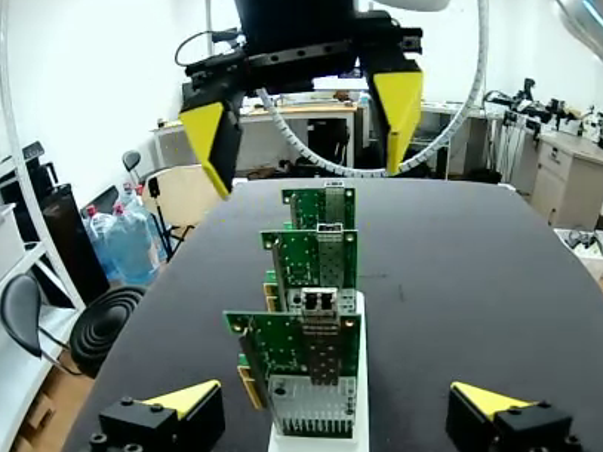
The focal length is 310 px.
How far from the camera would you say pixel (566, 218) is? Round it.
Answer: 145 centimeters or so.
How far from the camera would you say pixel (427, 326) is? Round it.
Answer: 30 centimeters or so.
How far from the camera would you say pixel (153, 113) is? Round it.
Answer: 262 centimeters or so.
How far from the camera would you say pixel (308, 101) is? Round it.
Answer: 268 centimeters or so.
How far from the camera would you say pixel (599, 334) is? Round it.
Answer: 24 centimeters or so.
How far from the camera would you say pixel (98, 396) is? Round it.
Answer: 25 centimeters or so.
